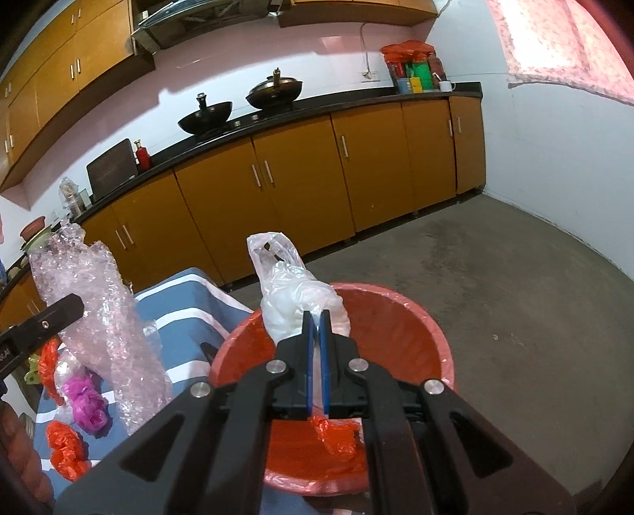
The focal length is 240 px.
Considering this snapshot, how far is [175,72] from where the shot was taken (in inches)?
40.53

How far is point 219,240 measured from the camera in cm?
110.6

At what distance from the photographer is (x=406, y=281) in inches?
40.27

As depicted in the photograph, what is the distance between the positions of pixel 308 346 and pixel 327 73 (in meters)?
1.805

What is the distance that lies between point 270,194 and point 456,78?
1613mm

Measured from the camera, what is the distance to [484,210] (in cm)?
132.1

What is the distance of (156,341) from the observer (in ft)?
1.048

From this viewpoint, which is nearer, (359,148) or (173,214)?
(173,214)

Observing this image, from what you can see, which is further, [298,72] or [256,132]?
[298,72]

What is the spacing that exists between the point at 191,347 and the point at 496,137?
6.245ft

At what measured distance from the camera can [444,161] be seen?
1.270 meters

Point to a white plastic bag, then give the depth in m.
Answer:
[285,289], 0.137 m

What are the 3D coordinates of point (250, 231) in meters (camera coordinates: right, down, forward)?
(-0.320, -0.125, 1.136)

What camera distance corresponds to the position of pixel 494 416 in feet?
1.429

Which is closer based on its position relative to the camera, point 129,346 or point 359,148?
point 129,346

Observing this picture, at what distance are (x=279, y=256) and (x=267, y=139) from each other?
3.178ft

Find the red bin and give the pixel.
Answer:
(396, 313)

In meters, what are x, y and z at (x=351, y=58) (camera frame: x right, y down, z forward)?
(0.252, -1.436, 1.311)

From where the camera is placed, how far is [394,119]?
3.521 ft
